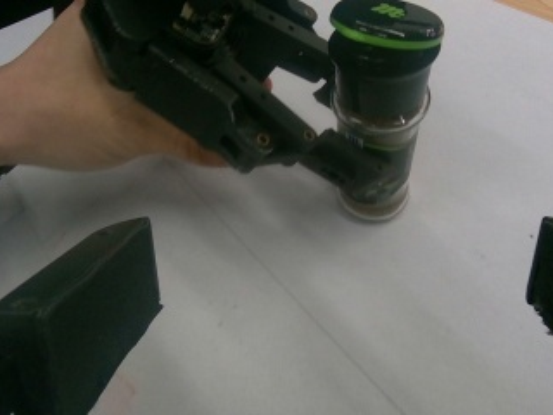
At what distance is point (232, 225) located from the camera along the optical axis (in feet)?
0.74

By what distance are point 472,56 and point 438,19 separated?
7.18 inches

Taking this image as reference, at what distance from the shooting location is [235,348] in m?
0.19

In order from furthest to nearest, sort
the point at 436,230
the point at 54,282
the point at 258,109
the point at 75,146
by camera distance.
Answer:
the point at 436,230 > the point at 75,146 > the point at 258,109 > the point at 54,282

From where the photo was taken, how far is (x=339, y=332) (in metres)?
0.18

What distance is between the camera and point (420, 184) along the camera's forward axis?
0.721 ft

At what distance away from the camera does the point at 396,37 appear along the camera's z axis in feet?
0.39

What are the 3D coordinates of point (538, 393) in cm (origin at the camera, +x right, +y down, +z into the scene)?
(11.3, 8.1, 15.3)

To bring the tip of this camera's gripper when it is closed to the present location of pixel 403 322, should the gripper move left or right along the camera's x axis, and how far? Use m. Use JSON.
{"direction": "right", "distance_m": 0.044}

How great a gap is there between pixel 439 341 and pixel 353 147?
10.0cm

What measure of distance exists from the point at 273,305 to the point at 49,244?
0.480ft

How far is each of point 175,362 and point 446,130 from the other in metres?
0.21

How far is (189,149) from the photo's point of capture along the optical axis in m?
0.17

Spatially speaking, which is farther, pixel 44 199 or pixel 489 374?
pixel 44 199

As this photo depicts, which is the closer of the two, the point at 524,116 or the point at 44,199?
the point at 524,116

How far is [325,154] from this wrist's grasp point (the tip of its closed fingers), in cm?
5.4

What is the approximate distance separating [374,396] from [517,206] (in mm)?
131

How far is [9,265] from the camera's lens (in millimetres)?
236

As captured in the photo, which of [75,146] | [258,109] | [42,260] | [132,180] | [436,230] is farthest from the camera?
[132,180]

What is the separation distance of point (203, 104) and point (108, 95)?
53mm

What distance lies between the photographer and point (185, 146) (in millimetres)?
169

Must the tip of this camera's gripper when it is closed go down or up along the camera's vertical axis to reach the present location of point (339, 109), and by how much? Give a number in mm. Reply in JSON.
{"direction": "up", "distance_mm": 47}

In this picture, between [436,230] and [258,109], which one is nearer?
[258,109]

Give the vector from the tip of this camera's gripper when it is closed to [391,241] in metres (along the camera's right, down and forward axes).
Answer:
(0.046, 0.012, 0.092)

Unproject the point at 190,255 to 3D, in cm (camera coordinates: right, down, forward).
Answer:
(-4.8, 2.7, 21.9)

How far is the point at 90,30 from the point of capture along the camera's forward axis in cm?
13.9

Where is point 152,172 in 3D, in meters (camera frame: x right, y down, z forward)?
(-0.082, -0.024, 0.258)
